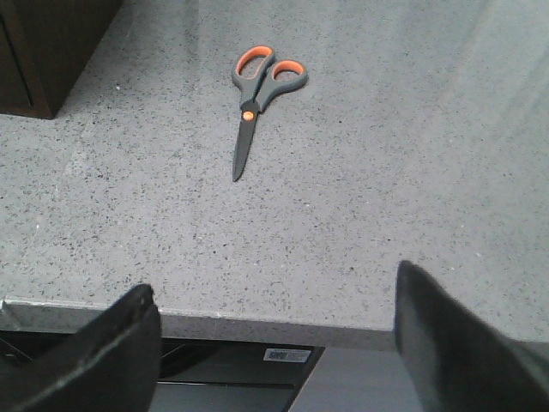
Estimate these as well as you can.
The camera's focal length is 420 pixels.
In the wrist camera frame, the gripper points at the scissors by going up.
Aligning the TCP with the scissors requires a shift to the left.
The gripper's remaining advance to be level with the scissors is 35.6 cm.
